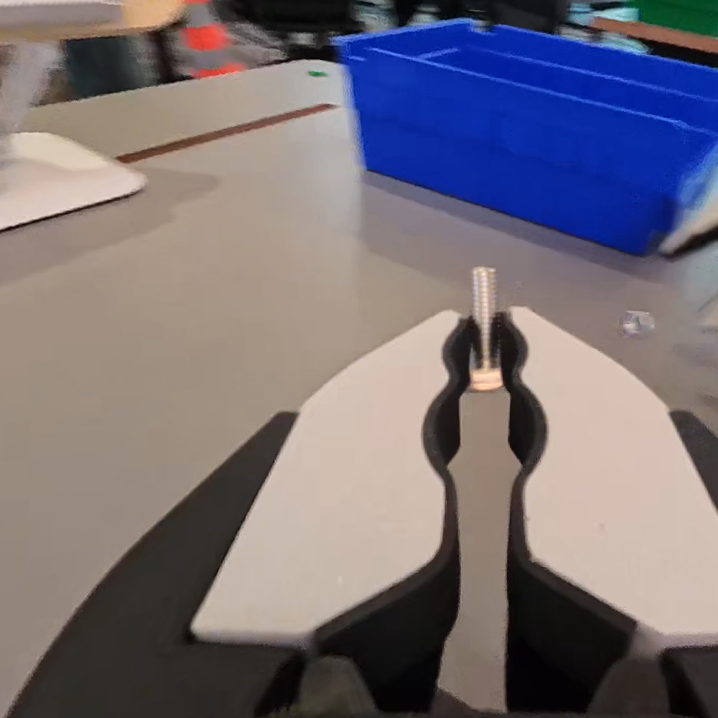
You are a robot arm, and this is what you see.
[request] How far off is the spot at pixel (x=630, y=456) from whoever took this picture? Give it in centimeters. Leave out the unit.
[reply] 7.9
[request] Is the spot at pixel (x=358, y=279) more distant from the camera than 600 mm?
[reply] No.
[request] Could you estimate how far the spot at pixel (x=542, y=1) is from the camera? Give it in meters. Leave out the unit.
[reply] 1.967
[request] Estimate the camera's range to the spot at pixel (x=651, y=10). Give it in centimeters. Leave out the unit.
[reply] 144.7
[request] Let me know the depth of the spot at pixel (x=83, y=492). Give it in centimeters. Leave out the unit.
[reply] 25.7
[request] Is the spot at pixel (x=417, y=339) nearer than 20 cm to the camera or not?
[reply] Yes.
